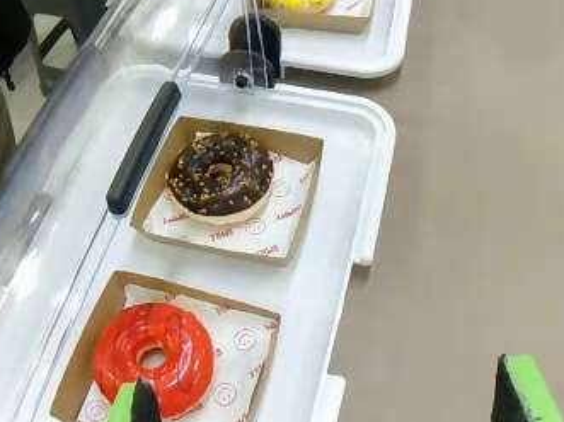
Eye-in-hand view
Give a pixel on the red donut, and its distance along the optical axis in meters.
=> (154,356), 0.452 metres
